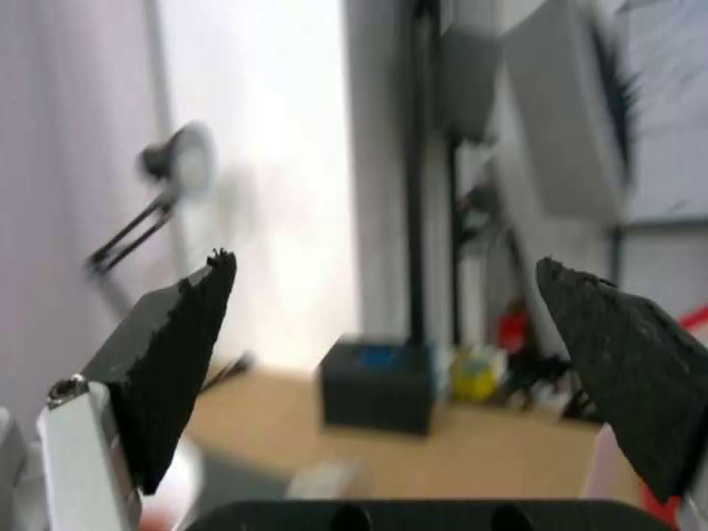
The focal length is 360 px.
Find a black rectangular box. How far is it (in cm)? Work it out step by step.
Location: (377, 384)
Edges: (320, 380), (433, 392)
Span in the image = √((433 - 320)² + (392 - 380)²) = 114 px
True span ≈ 20.0 cm
Depth = focal length × true span / span in the image = 360 × 20.0 / 114 = 63.2 cm
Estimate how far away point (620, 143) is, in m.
1.35
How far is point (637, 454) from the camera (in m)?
0.08
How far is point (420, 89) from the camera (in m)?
0.76
